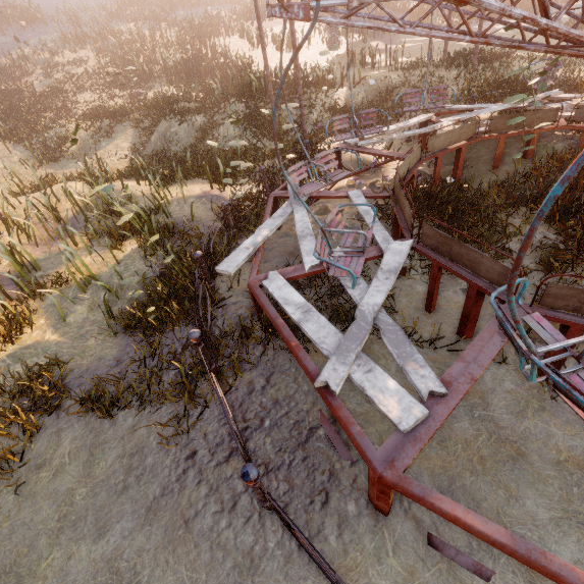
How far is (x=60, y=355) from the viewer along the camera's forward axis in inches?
226

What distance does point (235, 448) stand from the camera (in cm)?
399

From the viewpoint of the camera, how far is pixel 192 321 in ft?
18.8

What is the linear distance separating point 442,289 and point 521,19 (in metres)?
4.39

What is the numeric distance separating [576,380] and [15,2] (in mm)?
50830

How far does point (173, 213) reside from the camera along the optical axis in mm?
9476

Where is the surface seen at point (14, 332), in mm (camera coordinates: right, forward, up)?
(-5271, 6145, -781)

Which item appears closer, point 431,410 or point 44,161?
point 431,410

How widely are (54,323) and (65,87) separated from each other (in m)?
21.8

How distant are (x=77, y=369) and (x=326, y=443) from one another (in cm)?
429

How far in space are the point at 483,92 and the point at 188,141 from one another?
455 inches

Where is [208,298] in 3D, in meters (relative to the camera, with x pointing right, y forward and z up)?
(-1.47, 5.72, -0.11)

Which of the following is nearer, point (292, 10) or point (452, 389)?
point (452, 389)

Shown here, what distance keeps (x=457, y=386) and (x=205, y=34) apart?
1200 inches

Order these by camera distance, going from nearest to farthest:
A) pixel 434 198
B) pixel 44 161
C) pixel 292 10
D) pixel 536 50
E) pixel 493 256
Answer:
pixel 292 10 → pixel 536 50 → pixel 493 256 → pixel 434 198 → pixel 44 161

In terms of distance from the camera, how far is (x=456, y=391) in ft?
10.4

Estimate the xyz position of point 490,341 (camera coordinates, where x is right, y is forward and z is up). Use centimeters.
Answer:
(216, 356, -55)

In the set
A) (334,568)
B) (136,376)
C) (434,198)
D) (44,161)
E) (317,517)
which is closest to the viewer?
(334,568)

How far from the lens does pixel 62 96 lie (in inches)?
755

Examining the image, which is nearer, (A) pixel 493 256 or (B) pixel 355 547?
(B) pixel 355 547

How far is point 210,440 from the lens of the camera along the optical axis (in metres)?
4.12

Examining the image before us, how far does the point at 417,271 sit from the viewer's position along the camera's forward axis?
244 inches

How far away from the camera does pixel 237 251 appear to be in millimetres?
5637
